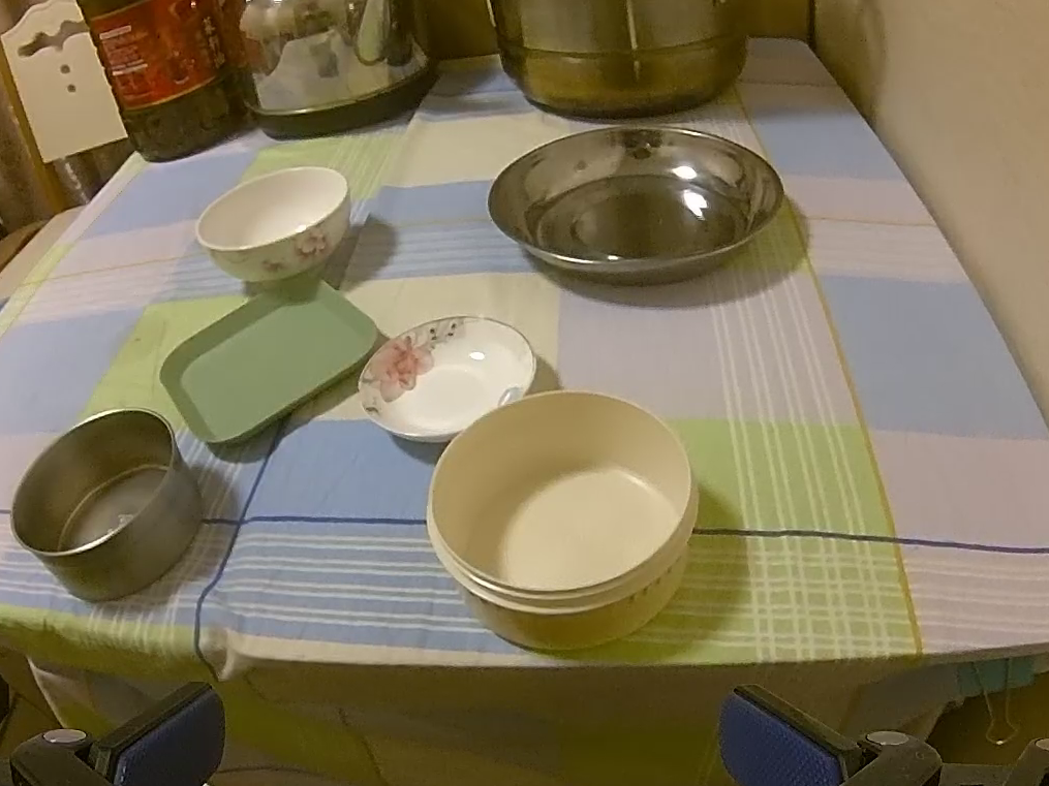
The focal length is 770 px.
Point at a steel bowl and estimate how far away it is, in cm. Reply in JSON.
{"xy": [106, 503], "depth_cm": 45.9}
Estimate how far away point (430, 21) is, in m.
0.815
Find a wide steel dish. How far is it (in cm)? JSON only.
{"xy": [636, 203], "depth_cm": 55.7}
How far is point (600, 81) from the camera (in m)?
0.636
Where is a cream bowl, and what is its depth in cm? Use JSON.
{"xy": [562, 514], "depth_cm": 38.5}
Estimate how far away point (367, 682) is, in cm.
36.9
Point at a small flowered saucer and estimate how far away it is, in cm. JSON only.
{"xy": [448, 377], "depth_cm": 47.1}
